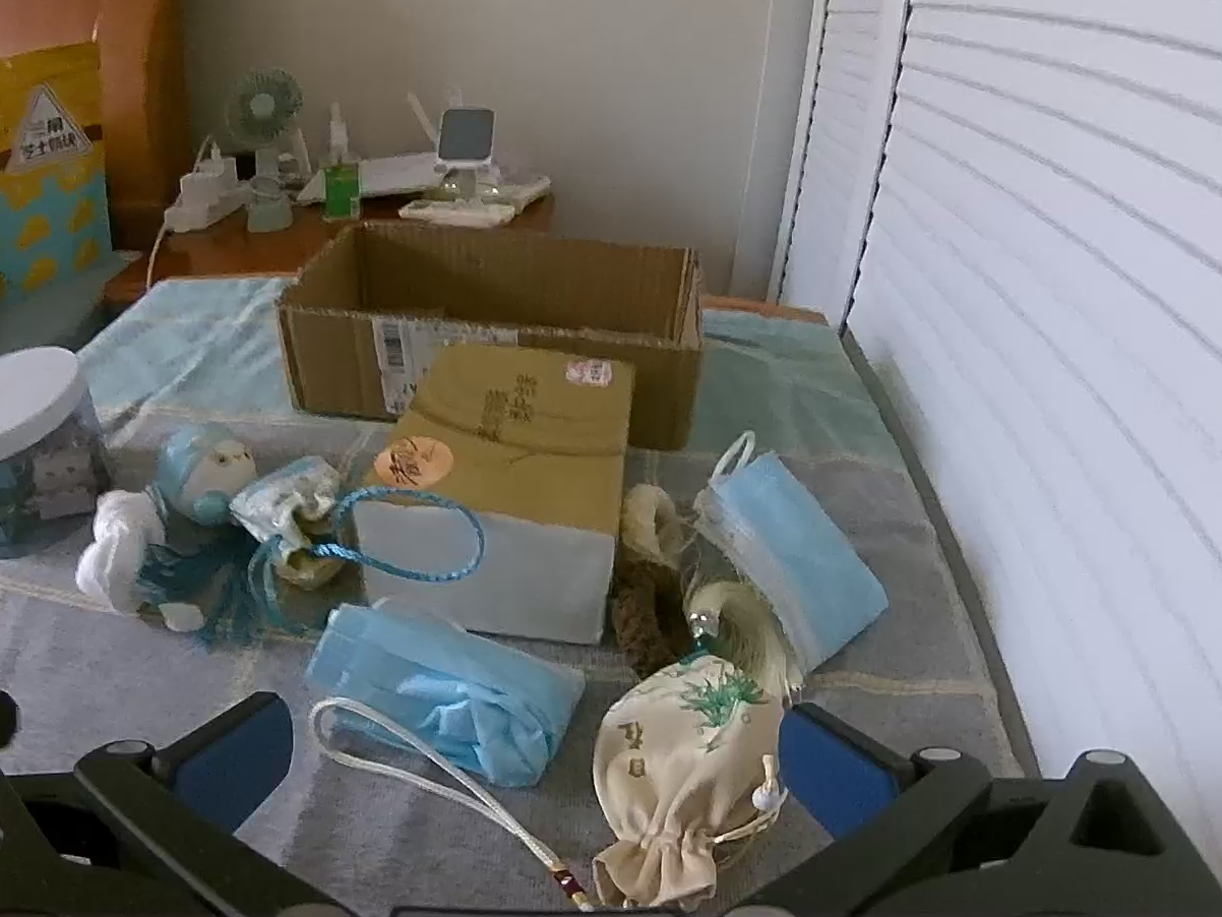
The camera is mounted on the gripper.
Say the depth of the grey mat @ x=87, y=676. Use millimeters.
Roughly 269 mm.
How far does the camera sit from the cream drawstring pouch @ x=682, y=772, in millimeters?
Roughly 215 mm.
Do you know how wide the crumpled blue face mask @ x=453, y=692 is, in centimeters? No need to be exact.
Roughly 4 cm.
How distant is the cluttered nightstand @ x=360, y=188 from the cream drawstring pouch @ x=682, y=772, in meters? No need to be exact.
Roughly 0.86 m.
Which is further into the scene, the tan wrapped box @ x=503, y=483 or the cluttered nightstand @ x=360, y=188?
The cluttered nightstand.
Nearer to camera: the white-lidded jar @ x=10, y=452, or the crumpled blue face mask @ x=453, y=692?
The crumpled blue face mask.
